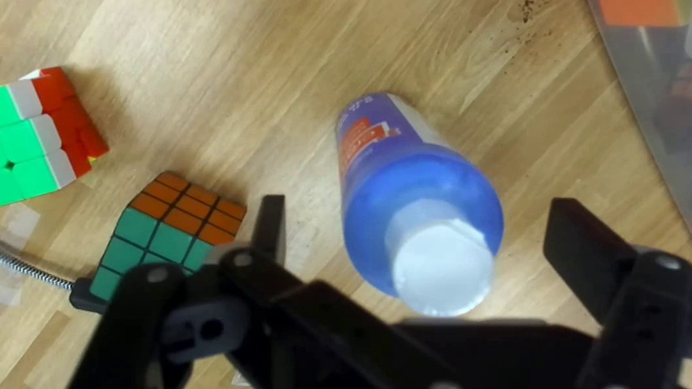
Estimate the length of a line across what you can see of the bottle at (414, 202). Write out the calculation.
Actual size: about 4.8 cm
Edge pixels: (354, 267), (461, 154)
Apparent size = sqrt((461 - 354)^2 + (267 - 154)^2) = 156 px
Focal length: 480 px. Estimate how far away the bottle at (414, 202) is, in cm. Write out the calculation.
Depth = focal length * actual size / apparent size = 480 * 4.8 / 156 = 14.8 cm
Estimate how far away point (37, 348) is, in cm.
32.1
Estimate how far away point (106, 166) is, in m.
0.284
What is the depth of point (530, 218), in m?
0.291
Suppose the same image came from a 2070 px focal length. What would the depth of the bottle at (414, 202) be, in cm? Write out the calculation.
Depth = focal length * actual size / apparent size = 2070 * 4.8 / 156 = 63.7 cm
